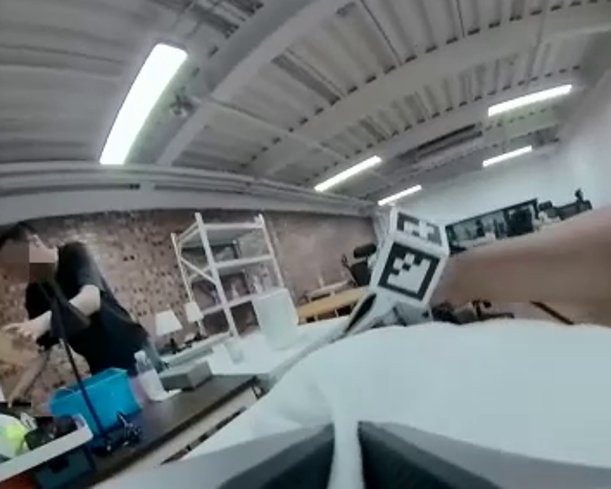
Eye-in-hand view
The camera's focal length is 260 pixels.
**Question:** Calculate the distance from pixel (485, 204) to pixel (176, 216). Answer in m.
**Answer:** 5.57 m

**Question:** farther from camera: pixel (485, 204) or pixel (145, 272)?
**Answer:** pixel (485, 204)

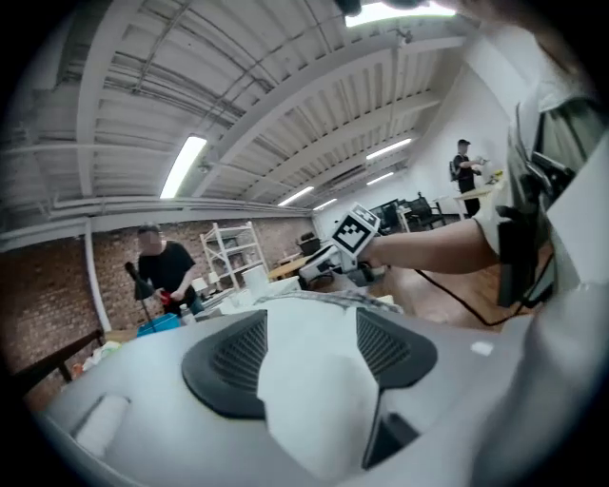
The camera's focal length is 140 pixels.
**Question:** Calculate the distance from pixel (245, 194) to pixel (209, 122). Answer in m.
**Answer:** 2.40 m

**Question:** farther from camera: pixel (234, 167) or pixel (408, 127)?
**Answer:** pixel (408, 127)

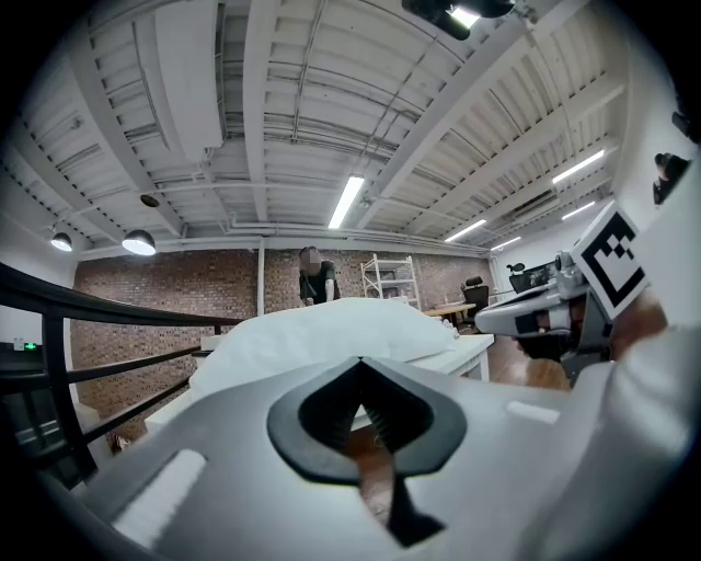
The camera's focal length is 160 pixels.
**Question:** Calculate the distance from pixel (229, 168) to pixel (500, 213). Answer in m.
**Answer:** 5.59 m

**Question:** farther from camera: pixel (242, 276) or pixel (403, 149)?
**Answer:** pixel (242, 276)

